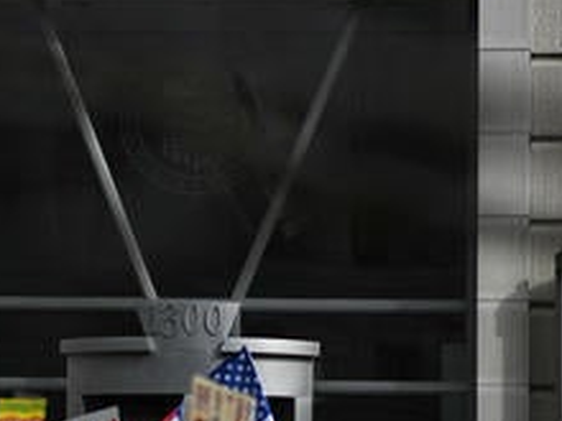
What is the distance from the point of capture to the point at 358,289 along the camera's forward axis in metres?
18.6

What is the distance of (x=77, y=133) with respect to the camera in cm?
1867

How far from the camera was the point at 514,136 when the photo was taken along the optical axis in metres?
17.9

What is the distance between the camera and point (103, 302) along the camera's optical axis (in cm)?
1852

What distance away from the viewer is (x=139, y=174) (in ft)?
61.1

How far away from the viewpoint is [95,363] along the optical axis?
725 inches

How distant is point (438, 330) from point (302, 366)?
0.97 m

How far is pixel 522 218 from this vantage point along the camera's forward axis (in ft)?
58.7

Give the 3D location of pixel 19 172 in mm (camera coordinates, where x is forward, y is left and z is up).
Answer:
(18752, 1817, 266)

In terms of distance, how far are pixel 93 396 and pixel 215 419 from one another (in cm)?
654

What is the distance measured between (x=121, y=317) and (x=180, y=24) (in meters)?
2.09

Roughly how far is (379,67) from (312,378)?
2.21 m

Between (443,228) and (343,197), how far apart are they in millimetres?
717

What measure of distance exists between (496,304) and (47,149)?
10.9ft

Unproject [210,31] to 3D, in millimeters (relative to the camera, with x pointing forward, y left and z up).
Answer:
(18824, 489, 1243)

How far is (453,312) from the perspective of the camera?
18.5 meters

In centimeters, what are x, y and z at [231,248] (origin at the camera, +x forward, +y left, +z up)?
(1857, 34, -26)

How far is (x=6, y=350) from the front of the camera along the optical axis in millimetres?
18704
